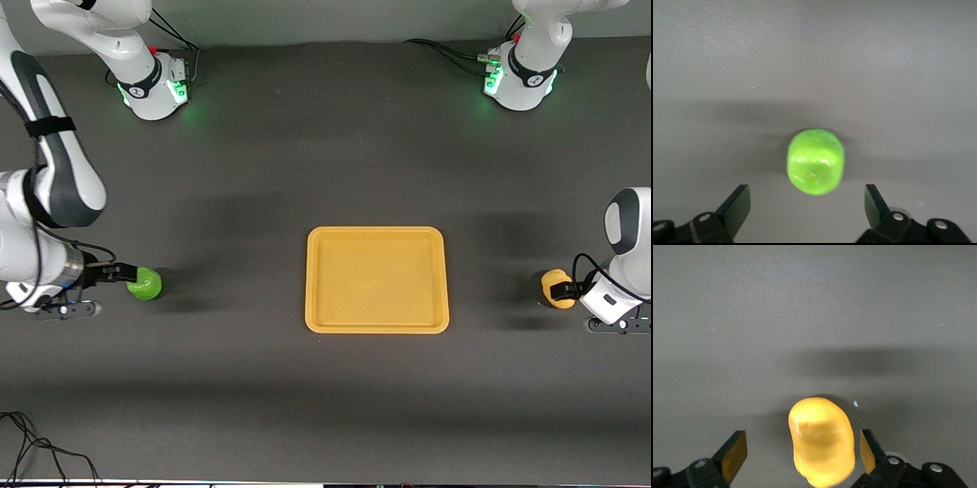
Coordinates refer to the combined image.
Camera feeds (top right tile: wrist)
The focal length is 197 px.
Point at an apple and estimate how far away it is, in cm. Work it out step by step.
Location: (815, 161)
Edge pixels: (786, 162), (844, 162)
Size in pixels = 844 − 786 = 58 px
Physical size ≈ 6.6 cm
Distance from the camera = focal length × physical size / size in pixels = 197 × 6.6 / 58 = 22.4 cm
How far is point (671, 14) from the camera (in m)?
0.242
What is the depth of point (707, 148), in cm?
28.8
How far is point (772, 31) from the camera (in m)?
0.242
